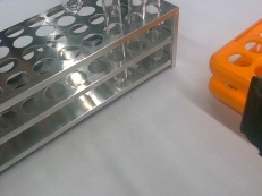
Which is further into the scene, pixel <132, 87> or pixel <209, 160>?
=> pixel <132, 87>
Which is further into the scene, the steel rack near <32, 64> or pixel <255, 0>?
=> pixel <255, 0>
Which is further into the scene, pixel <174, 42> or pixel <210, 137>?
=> pixel <174, 42>
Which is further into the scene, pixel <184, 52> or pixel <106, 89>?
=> pixel <184, 52>
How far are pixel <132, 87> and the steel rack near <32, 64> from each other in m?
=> 0.104
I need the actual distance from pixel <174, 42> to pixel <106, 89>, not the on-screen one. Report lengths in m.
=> 0.085
